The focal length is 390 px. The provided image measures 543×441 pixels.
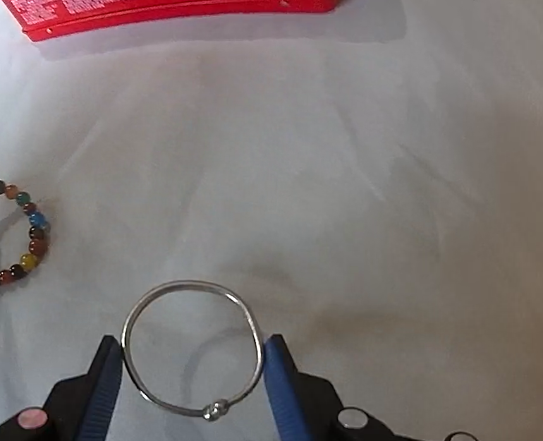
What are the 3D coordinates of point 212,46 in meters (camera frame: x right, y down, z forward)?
(-0.032, -0.107, 0.218)

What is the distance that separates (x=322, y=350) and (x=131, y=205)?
0.108 metres

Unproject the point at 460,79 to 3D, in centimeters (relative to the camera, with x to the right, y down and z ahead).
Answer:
(11.2, -8.1, 19.5)

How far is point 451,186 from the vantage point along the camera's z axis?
16.7cm

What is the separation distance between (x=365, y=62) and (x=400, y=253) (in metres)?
0.111

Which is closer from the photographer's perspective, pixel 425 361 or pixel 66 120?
pixel 425 361

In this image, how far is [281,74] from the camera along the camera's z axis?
7.98 inches

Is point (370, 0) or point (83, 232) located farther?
point (370, 0)

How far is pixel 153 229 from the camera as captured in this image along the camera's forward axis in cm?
16.8

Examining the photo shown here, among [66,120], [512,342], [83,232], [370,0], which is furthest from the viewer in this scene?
[370,0]

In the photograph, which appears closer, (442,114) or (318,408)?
(318,408)

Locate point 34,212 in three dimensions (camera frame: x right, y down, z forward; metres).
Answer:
(-0.121, -0.006, 0.173)

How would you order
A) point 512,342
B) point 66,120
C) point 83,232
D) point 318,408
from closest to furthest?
point 318,408 < point 512,342 < point 83,232 < point 66,120

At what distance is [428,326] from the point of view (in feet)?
0.466

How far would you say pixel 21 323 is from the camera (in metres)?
0.151

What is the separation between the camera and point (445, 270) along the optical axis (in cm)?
15.1

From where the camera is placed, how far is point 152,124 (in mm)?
195

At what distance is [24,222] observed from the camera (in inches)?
6.92

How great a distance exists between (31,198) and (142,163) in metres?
0.068

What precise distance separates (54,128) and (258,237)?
0.475 feet

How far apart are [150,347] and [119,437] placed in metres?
0.041

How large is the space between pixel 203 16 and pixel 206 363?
0.216 meters

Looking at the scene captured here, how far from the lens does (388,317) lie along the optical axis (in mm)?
145
